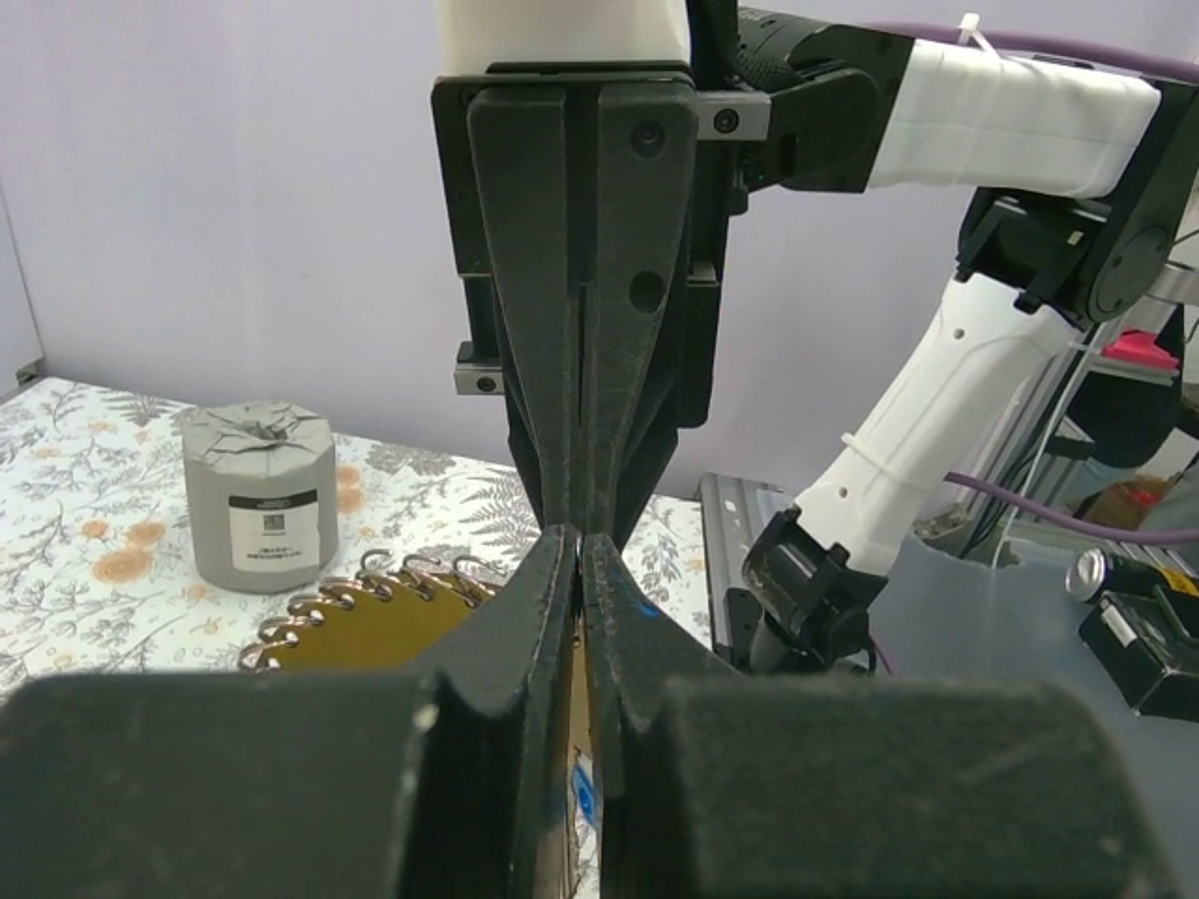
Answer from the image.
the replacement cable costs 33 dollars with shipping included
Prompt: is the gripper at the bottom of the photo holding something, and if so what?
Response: nothing that i can see

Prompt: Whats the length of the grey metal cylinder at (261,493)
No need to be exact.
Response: ~15 cm.

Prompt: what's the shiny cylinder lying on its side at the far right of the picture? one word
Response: can

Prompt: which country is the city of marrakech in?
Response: marrakech is in morocco.

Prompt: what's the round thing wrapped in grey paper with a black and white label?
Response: a wrapped toilet paper roll

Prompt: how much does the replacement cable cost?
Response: the replacement cable costs 33 dollars.

